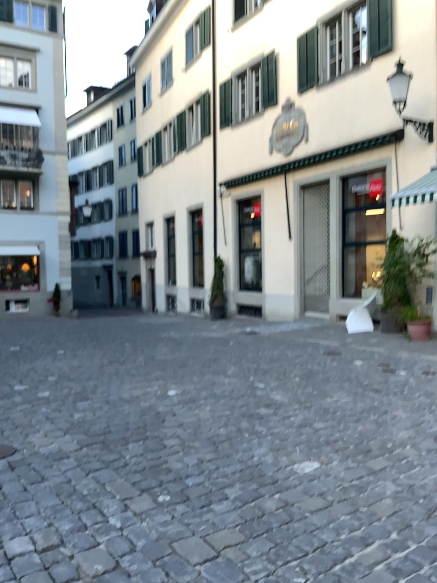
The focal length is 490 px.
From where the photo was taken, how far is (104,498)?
2732mm

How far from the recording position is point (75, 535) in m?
2.36

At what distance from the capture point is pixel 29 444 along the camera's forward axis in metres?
3.57

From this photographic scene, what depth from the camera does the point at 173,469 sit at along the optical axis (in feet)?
10.3

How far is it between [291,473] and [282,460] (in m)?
0.22

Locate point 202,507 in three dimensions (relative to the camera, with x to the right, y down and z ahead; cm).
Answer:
(-8, 120, 264)

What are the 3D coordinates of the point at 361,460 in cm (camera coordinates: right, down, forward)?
(97, 118, 330)

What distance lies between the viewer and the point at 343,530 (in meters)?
2.43

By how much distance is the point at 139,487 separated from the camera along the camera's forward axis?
2877 millimetres

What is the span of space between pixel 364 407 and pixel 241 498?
210cm

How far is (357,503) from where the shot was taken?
8.88 feet

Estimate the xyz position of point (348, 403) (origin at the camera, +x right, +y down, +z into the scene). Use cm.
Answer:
(123, 111, 460)

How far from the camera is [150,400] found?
15.5 ft

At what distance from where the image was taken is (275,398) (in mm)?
4777
